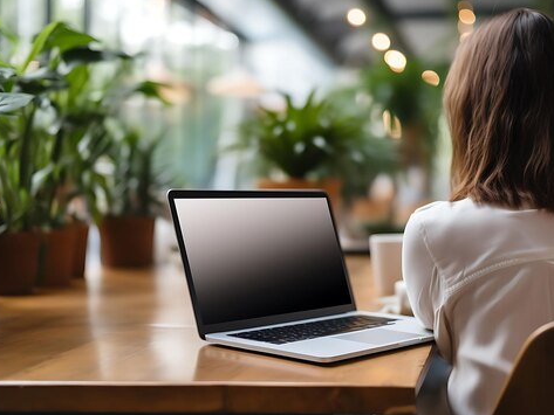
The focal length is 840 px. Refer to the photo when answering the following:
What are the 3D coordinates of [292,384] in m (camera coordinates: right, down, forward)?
(0.02, 0.22, 1.04)

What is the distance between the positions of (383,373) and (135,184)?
70.4 inches

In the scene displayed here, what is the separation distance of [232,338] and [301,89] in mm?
10423

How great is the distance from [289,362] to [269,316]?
28 centimetres

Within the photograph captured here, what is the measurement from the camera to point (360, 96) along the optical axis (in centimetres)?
470

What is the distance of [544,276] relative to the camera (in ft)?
4.13

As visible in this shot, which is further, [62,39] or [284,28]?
[284,28]

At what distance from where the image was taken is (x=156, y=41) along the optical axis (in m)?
7.93

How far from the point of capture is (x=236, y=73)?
978cm

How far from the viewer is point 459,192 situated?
4.46 feet

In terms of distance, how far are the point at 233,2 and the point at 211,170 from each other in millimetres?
1950

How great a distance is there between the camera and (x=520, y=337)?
49.6 inches

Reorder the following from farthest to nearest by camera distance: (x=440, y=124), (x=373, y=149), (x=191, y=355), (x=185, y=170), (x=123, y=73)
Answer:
(x=185, y=170)
(x=440, y=124)
(x=373, y=149)
(x=123, y=73)
(x=191, y=355)

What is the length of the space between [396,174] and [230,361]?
7.94ft

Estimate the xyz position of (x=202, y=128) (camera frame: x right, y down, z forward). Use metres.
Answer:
(-0.86, -0.91, 9.66)

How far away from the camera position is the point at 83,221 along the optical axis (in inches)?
95.7

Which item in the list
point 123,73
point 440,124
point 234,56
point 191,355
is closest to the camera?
point 191,355

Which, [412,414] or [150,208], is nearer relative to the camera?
[412,414]

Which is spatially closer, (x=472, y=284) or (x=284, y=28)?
(x=472, y=284)

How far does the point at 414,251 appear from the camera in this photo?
133 cm

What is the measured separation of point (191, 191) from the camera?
1.47 meters

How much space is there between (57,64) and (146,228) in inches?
32.7

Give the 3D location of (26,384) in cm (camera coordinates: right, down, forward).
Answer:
(-31, 22, 106)
